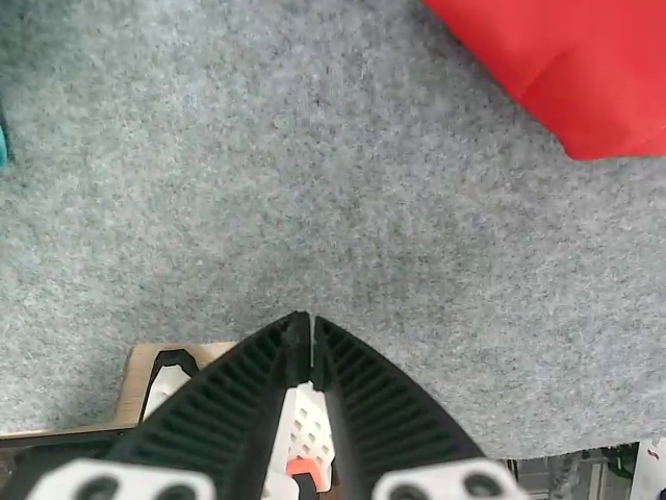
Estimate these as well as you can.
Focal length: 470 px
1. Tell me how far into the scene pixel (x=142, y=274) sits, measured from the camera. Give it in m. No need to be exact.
about 0.22 m
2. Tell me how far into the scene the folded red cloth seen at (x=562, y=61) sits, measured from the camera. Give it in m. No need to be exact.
about 0.14 m
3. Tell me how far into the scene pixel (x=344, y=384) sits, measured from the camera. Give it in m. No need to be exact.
about 0.10 m
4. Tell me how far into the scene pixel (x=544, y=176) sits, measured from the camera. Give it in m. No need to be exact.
about 0.19 m
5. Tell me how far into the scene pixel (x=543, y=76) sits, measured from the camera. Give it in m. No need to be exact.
about 0.15 m
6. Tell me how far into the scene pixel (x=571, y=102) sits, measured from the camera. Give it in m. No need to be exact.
about 0.15 m
